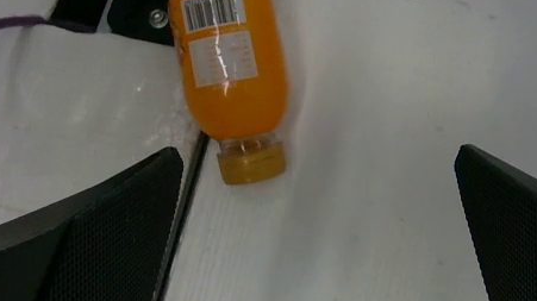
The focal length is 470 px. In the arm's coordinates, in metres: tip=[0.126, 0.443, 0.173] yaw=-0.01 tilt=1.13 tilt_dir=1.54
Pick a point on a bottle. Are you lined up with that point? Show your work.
Bottle: at (224, 29)
Spot straight below the gripper: (310, 181)
Offset right in the image ≈ -0.049 m
Offset up in the image ≈ 0.080 m
Image right, in the arm's axes = (cos(yaw), sin(yaw)) = (cos(-0.01), sin(-0.01)) = (1.000, -0.010)
Image up, in the arm's axes = (-sin(yaw), cos(yaw)) = (0.010, 1.000)
Move = offset right · image right + offset up · image up = -0.049 · (1.000, -0.010) + 0.080 · (0.010, 1.000) = (-0.048, 0.080) m
New position = tip + move = (0.126, 0.443) + (-0.048, 0.080) = (0.078, 0.523) m
Length of the move = √((-0.048)² + 0.080²) = 0.093 m
Lined up (within 0.02 m)? 0.093 ≥ 0.02, so no
